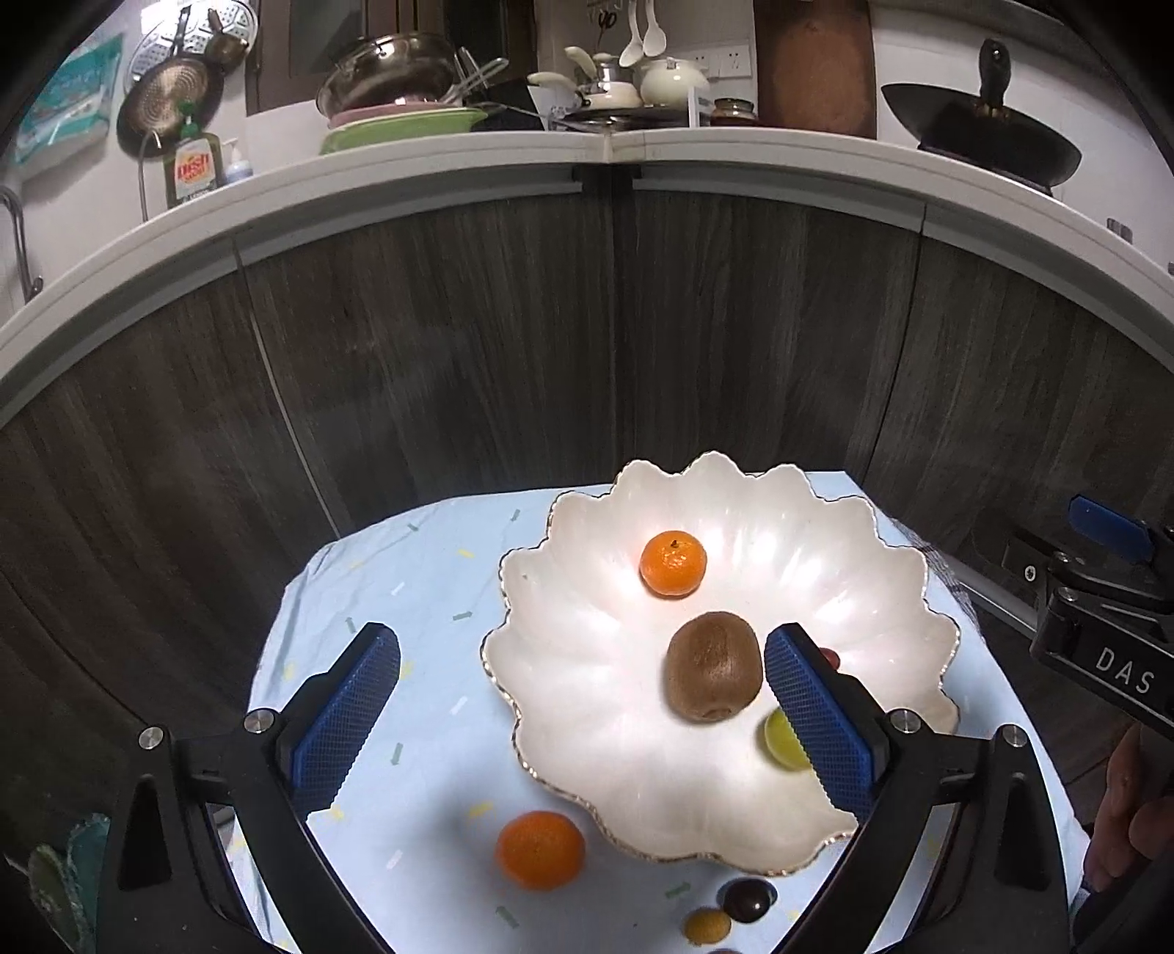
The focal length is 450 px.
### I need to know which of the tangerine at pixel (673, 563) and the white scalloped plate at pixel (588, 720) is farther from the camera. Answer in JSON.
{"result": "tangerine"}

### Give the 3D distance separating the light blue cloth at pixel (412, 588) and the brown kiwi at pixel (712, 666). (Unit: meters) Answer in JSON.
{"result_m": 0.232}

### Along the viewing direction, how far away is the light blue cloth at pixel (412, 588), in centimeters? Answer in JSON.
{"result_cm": 33.3}

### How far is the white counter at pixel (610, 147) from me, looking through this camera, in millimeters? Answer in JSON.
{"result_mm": 420}

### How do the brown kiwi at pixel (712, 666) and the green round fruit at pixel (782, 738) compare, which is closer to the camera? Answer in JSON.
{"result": "green round fruit"}

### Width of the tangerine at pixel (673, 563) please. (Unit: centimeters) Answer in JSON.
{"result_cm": 4.6}

